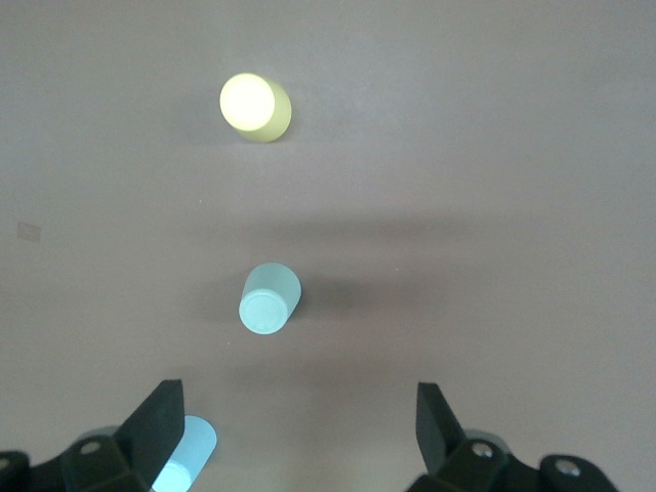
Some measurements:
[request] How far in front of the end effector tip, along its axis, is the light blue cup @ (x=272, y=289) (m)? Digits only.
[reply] 0.289
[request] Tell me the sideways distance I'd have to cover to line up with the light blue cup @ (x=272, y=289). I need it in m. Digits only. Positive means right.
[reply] -0.053
